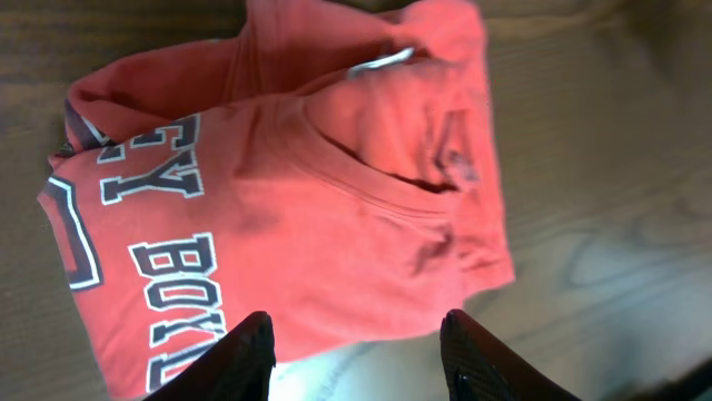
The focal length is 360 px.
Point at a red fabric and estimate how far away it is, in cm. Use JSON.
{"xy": [339, 213], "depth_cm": 19.1}
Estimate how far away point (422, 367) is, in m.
0.276
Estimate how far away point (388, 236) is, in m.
0.206
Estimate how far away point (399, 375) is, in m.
0.270
